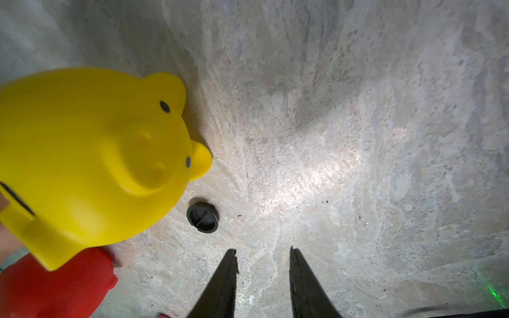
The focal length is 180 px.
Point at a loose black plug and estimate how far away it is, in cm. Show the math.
Position in the image: (203, 216)
Edges: (186, 213), (219, 220)
Size in pixels = sqrt((219 - 186)**2 + (220 - 213)**2) = 34 px
Physical size ~ 3.9 cm
Distance from the camera = focal length * physical size / size in pixels = 180 * 3.9 / 34 = 20.6 cm
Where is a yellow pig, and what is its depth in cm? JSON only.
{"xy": [82, 154], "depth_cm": 8.0}
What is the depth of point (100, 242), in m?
0.10
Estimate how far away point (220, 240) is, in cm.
21.7
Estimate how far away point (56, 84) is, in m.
0.08
